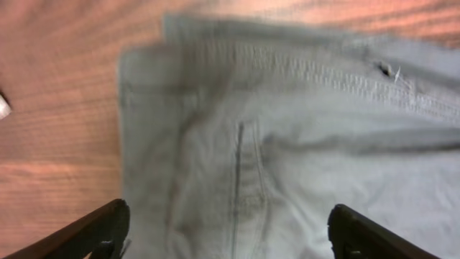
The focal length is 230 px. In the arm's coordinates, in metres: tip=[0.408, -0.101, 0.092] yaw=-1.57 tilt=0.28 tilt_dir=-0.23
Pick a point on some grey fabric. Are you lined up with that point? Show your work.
Grey fabric: pixel (274, 130)
Going straight down, the gripper lands at: (221, 149)
Offset right in the image ~ 0.043 m
Offset up in the image ~ 0.015 m
Image right, in the arm's axes = (cos(yaw), sin(yaw)) = (cos(-1.57), sin(-1.57)) = (0.001, -1.000)
Image up, in the arm's axes = (-sin(yaw), cos(yaw)) = (1.000, 0.001)
Move = offset right * image right + offset up * image up = 0.043 * (0.001, -1.000) + 0.015 * (1.000, 0.001) = (0.015, -0.043) m
New position = tip + move = (0.408, -0.101) + (0.015, -0.043) = (0.423, -0.144) m
Distance to move = sqrt(0.015**2 + (-0.043)**2) = 0.046 m
Lined up (within 0.02 m)? 0.046 >= 0.02, so no
